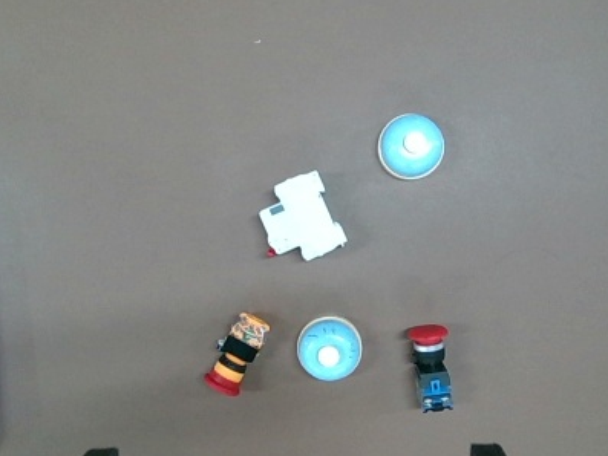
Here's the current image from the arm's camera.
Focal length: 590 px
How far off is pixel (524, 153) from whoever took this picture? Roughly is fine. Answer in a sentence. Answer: I'd estimate 58 centimeters.
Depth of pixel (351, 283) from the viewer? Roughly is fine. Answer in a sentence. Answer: It's about 59 centimeters away.
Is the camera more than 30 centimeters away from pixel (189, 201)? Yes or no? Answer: yes
